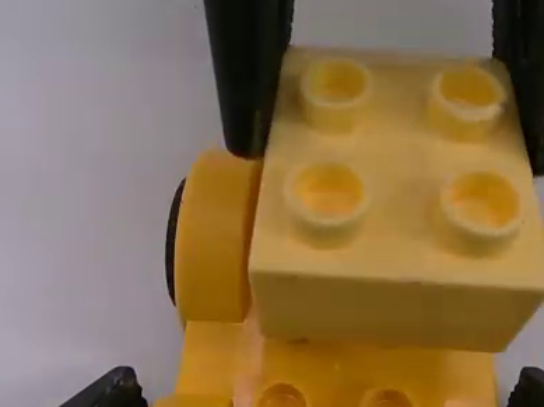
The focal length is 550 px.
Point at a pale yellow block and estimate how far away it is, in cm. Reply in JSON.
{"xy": [400, 280], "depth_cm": 6.2}
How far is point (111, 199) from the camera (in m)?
0.13
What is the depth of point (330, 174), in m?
0.07
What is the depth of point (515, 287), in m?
0.06
